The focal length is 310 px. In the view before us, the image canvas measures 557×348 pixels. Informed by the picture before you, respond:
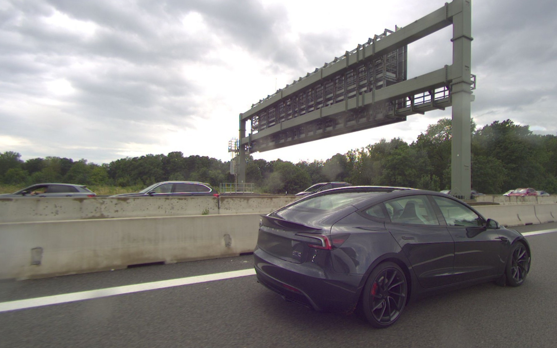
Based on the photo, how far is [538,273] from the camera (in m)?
5.26

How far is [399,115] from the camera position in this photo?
61.2 feet

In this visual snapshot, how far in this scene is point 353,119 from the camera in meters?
23.1

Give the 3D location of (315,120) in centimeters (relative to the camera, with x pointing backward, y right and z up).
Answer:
(-2489, 299, 417)

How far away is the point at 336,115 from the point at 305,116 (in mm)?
2923

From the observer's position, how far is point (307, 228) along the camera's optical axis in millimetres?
2869

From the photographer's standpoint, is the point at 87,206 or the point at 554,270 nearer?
the point at 554,270

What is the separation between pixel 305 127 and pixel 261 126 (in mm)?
9122

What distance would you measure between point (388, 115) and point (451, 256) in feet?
54.2

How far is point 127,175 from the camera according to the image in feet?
211

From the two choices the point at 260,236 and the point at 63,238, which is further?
the point at 63,238

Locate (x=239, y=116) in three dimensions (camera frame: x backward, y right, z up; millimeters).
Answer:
(-37680, -4745, 6649)

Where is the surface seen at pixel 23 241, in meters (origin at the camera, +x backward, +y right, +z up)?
(-4.62, -3.78, -0.96)

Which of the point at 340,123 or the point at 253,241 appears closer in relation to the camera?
the point at 253,241

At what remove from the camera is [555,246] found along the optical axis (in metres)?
7.68

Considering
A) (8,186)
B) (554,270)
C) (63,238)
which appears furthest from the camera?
(8,186)

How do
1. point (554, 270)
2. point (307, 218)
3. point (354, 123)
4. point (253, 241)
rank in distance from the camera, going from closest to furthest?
1. point (307, 218)
2. point (253, 241)
3. point (554, 270)
4. point (354, 123)

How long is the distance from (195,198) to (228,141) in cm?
2857

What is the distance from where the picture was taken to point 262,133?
31.9 metres

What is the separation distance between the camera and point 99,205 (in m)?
8.97

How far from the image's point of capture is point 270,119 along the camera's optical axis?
33.2 m

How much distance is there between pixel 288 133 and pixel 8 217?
76.7 feet

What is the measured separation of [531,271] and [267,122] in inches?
1161
